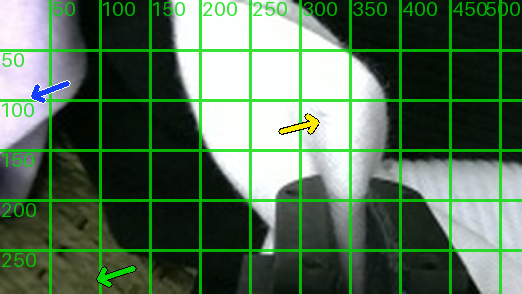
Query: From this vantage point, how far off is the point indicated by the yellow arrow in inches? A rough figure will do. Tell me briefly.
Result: Roughly 4 inches.
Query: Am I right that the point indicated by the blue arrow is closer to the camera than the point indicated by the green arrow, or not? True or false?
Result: true
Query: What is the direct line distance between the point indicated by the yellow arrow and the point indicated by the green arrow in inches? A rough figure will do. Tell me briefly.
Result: The distance is about 4 inches.
